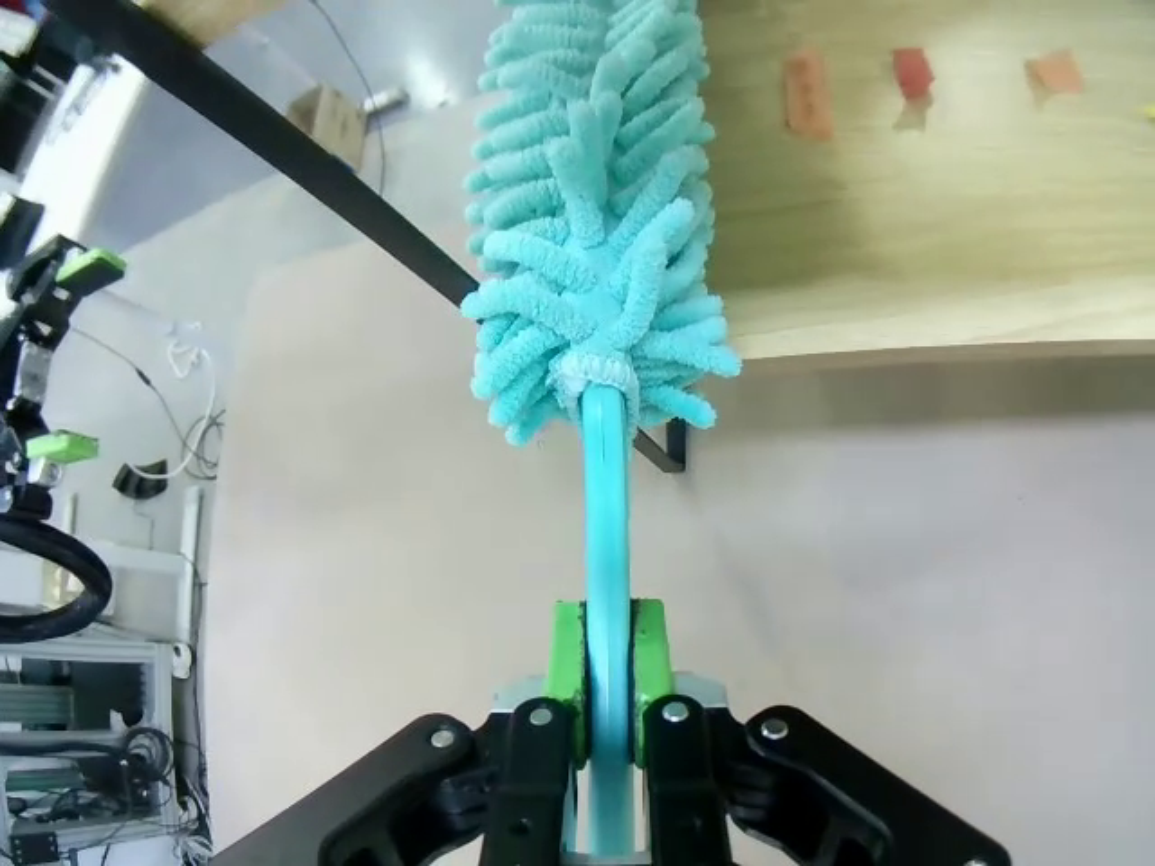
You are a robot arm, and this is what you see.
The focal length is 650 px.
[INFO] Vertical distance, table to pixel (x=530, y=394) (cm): 7.4
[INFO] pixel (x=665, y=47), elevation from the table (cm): 7.4
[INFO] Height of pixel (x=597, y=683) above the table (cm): 7.7
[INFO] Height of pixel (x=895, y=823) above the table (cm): 10.6
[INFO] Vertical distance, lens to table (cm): 20.3
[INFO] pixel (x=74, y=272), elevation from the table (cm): 8.5
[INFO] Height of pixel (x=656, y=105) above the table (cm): 8.0
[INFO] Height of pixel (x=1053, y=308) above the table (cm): 0.0
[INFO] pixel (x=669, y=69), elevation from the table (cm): 7.7
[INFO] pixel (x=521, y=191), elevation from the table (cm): 8.8
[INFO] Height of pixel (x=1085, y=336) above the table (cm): 0.0
